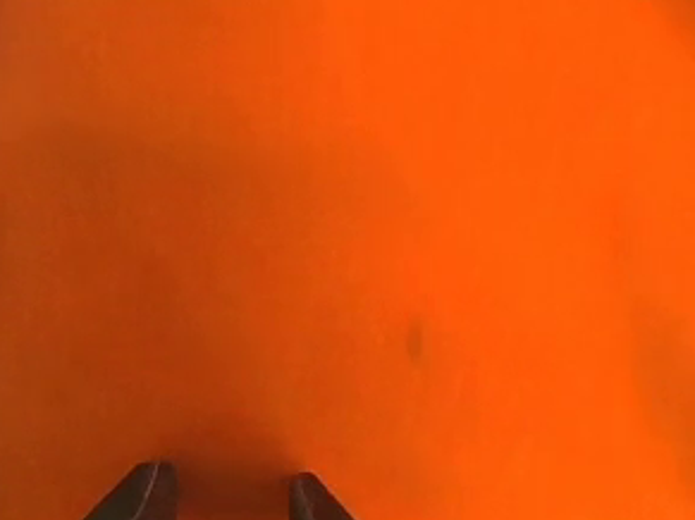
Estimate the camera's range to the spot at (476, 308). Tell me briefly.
Approximately 14.5 centimeters.
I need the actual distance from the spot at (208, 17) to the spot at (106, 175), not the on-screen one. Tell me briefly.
Just about 2.6 centimeters.
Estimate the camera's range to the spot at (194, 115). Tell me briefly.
13.2 centimeters from the camera.
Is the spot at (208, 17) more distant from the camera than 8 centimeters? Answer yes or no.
yes
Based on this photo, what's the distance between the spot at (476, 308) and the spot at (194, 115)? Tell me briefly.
It comes to 5.1 centimeters.
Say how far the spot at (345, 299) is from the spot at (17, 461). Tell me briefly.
Looks like 5.8 centimeters.
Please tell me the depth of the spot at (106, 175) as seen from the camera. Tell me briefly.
13.3 centimeters.
